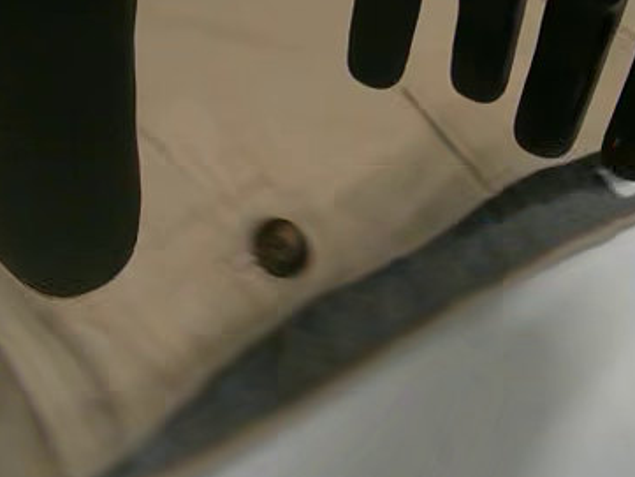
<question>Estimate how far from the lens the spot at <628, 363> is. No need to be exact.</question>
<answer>About 22 cm</answer>
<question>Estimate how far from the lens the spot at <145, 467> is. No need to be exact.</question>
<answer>About 18 cm</answer>
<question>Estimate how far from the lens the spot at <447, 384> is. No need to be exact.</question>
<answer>About 20 cm</answer>
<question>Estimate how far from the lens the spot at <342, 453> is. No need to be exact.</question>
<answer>About 19 cm</answer>
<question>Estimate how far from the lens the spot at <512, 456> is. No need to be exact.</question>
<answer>About 19 cm</answer>
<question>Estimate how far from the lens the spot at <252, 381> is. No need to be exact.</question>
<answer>About 20 cm</answer>
